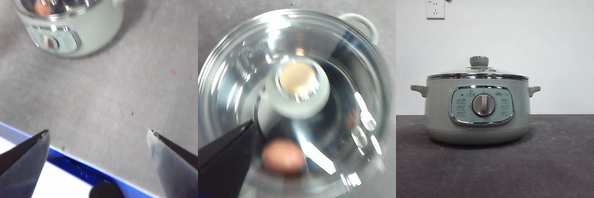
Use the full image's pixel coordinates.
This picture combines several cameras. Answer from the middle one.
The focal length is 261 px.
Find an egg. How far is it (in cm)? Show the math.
Pixel: (282, 157)
Endpoints: (262, 157), (304, 157)
Size in the image = 304 − 262 = 42 px
Real size ≈ 5.4 cm
Depth = focal length × real size / size in the image = 261 × 5.4 / 42 = 33.6 cm
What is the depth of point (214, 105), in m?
0.32
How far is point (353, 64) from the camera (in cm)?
38.7
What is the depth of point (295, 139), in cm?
40.4
